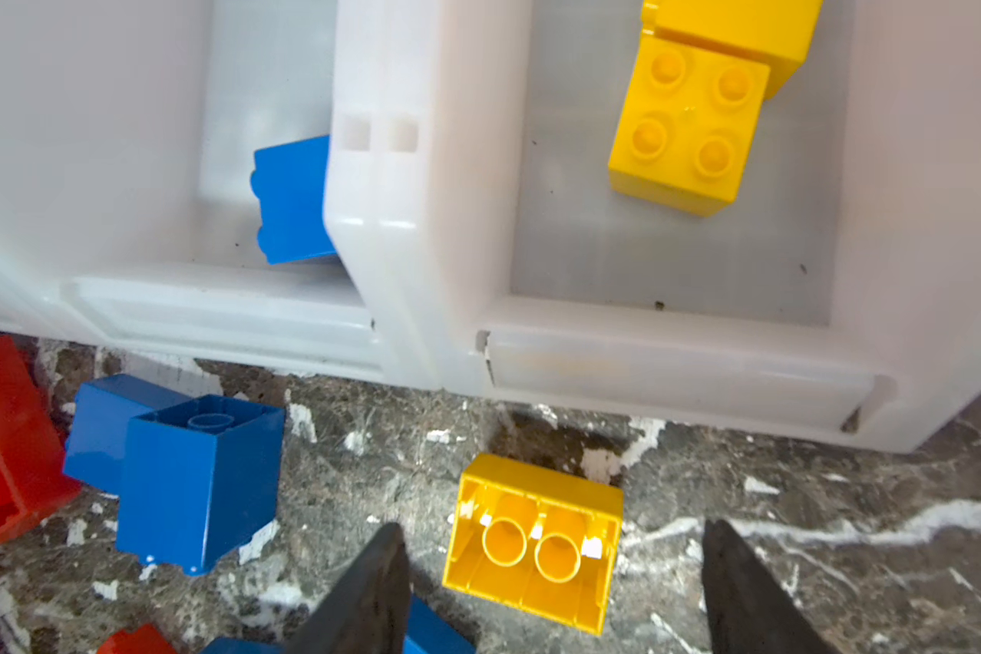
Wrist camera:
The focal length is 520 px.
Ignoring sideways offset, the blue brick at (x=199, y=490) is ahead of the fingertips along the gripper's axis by 0.048 m.
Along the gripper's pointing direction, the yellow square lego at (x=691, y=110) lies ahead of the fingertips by 0.064 m.
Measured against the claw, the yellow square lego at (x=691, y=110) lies right.
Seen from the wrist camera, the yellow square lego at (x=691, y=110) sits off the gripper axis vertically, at 0.061 m up.
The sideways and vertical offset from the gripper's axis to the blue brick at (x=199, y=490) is 0.105 m left and 0.041 m down.
